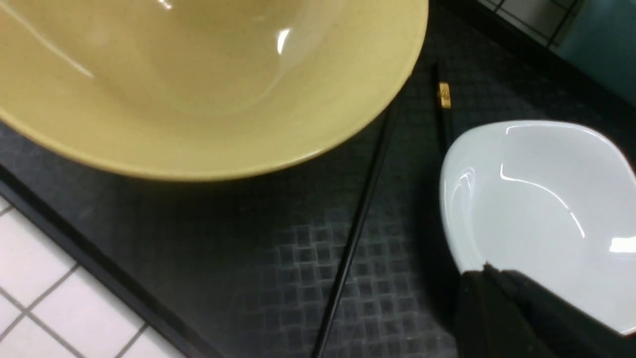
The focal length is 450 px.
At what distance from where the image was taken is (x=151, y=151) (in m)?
0.186

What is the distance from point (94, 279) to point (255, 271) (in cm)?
8.1

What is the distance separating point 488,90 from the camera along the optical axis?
1.048 feet

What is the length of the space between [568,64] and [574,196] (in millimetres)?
106

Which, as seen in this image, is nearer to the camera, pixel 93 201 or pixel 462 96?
pixel 93 201

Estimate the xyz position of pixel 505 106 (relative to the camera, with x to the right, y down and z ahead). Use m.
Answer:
(0.125, -0.057, 0.317)

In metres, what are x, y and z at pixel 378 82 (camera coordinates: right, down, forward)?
(0.024, -0.050, 0.214)

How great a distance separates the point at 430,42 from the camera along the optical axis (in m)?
0.329

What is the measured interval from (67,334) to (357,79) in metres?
0.189

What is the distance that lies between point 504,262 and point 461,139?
2.97 inches

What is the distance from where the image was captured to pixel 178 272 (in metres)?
0.238

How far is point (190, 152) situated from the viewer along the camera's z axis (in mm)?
193

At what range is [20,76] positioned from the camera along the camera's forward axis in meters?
0.196

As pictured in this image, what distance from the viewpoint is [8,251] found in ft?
0.754

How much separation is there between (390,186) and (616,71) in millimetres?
179

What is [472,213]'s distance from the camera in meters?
0.267

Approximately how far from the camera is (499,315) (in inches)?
3.25

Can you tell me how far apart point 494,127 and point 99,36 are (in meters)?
0.239

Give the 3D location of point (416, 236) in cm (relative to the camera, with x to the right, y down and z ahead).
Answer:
(5.3, 3.0, 26.7)

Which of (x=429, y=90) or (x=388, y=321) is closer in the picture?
(x=388, y=321)

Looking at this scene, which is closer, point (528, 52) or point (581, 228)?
point (581, 228)
